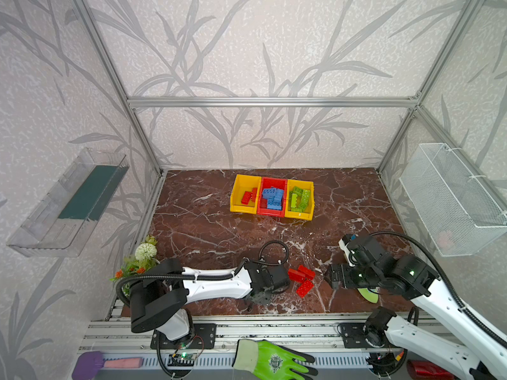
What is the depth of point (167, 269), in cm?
45.7
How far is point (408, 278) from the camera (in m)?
0.468
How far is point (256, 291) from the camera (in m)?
0.580
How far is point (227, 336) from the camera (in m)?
0.764
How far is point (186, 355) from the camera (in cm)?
72.3
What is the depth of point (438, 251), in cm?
73.3
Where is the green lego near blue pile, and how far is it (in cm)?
(305, 196), 109.0 cm
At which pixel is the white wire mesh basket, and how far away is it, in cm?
(457, 214), 65.0 cm
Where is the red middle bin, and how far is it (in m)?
(267, 182), 1.076 m
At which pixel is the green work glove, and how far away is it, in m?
(263, 359), 0.702 m
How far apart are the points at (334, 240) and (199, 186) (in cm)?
68.3
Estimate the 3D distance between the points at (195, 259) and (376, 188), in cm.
91.2
